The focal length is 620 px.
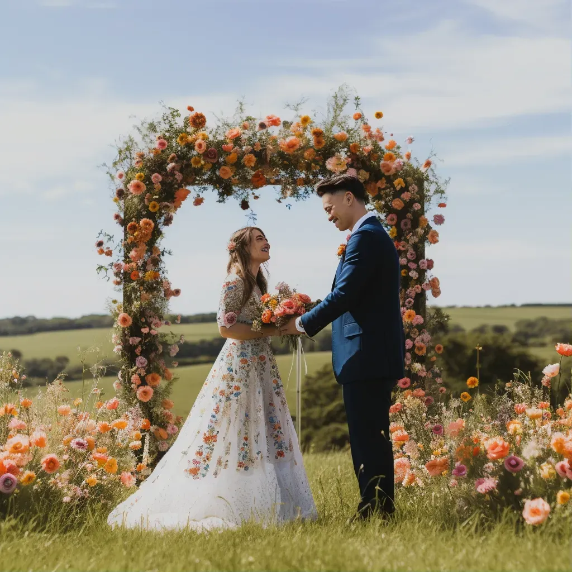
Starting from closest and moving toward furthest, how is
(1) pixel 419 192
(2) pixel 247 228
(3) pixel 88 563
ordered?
1. (3) pixel 88 563
2. (2) pixel 247 228
3. (1) pixel 419 192

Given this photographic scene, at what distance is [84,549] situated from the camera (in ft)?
12.0

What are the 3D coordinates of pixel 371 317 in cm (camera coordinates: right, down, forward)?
(58, 21, 421)

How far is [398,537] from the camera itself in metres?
3.72

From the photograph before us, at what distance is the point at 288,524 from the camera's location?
4230mm

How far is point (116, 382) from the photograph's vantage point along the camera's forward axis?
6.55m

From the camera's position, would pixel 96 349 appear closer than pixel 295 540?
No

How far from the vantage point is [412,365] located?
21.7 ft

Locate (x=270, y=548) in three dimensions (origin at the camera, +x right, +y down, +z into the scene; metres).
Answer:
(-0.09, 1.46, 3.43)

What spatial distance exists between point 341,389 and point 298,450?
34.1ft

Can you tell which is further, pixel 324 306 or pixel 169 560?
pixel 324 306

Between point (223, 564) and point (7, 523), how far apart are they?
4.64 ft

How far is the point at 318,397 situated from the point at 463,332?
4395 millimetres

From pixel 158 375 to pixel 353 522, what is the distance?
3.05m

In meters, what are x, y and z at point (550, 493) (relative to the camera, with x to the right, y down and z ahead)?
(1.60, 1.26, 3.75)

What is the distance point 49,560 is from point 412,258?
4.70 meters

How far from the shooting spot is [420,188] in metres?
6.89

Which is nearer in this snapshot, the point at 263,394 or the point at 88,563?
the point at 88,563

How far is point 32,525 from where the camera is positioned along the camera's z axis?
3.81 m

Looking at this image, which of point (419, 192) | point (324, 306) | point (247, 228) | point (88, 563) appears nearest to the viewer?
point (88, 563)

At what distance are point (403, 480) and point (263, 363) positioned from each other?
65.3 inches

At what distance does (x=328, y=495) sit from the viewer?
555 cm

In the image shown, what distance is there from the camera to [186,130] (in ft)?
21.7
